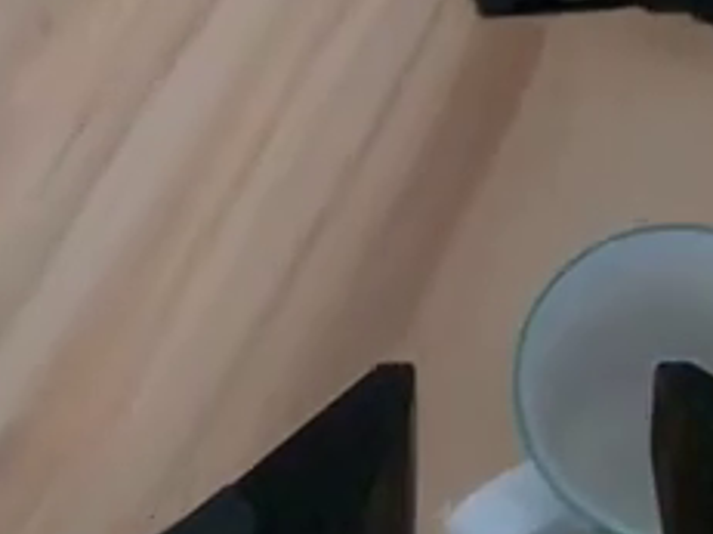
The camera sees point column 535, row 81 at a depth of 0.410 meters.
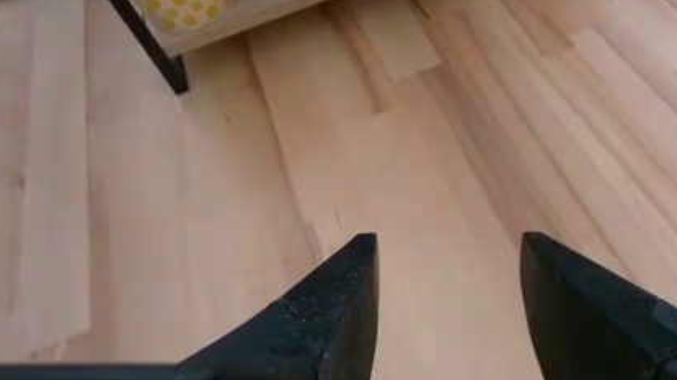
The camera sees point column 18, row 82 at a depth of 0.484 meters.
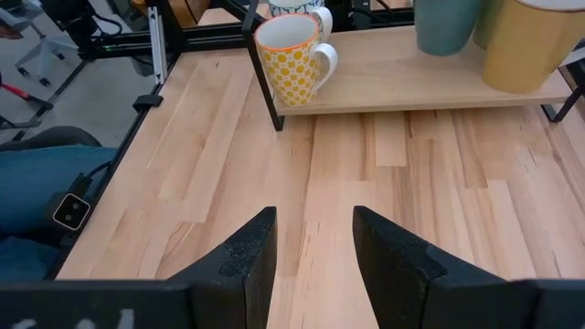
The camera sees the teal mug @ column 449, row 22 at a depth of 0.409 meters.
